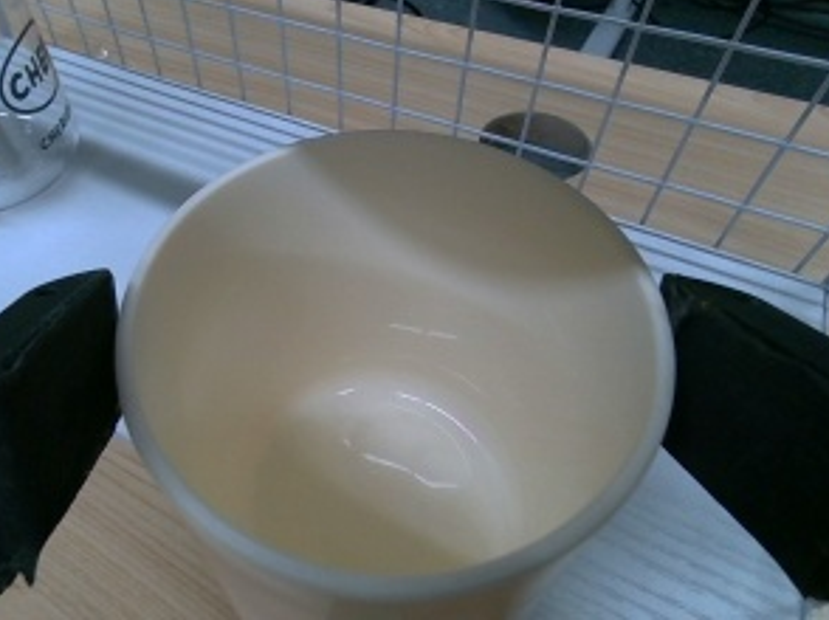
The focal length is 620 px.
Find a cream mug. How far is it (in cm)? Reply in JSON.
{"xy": [396, 345], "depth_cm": 14.2}
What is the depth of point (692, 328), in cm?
8.3
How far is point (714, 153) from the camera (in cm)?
26.6
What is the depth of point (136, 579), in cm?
16.9
